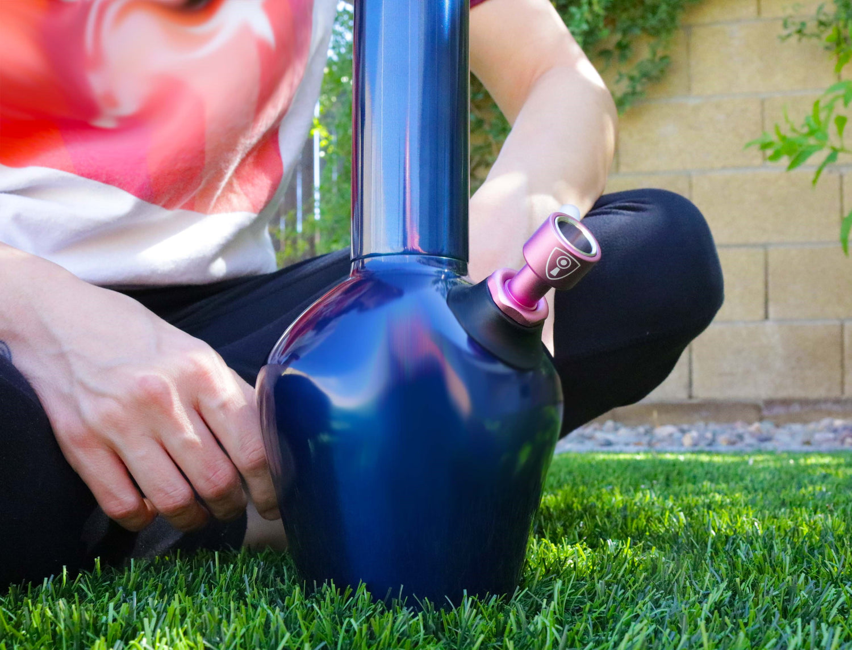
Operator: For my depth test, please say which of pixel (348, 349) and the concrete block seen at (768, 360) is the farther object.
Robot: the concrete block seen at (768, 360)
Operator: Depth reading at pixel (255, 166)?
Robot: Approximately 45.3 in.
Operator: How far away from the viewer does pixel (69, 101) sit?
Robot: About 40.0 in from the camera.
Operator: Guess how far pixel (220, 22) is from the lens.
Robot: I'd say 42.1 in.
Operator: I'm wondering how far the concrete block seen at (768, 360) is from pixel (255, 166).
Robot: The distance is about 88.0 in.
